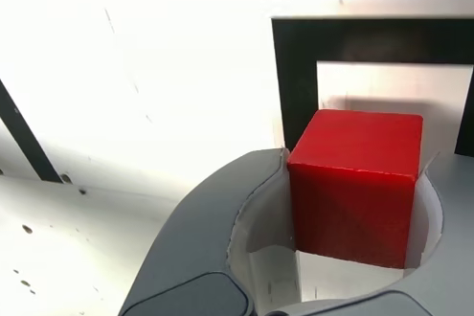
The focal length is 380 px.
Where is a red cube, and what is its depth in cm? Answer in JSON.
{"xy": [354, 160], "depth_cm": 11.2}
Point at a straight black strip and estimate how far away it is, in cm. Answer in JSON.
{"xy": [3, 104], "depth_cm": 22.9}
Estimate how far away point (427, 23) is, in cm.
13.6
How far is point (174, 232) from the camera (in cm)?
8.7
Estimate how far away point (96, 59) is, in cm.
18.7
